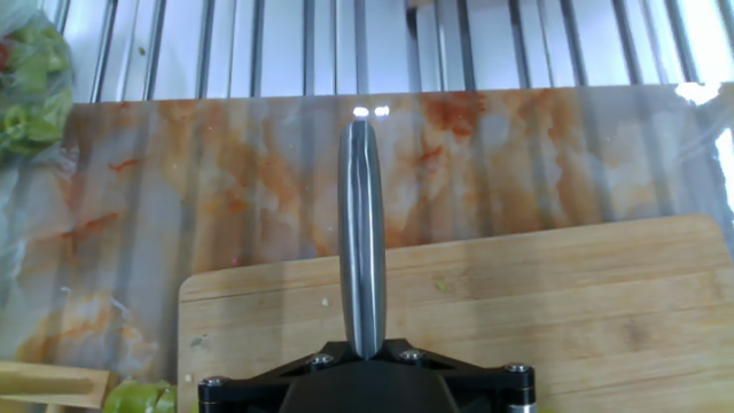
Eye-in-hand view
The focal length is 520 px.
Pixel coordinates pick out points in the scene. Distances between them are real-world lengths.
distance from pixel column 157, row 196 to pixel column 227, row 231 is roughly 5.7 cm
Pixel column 398, row 163 appears at a camera distance of 36.7 cm.
By my estimate, pixel column 157, row 196 is 36.3 cm from the camera.
The estimated distance from pixel column 398, row 163 to pixel column 294, row 180 is 7.5 cm.
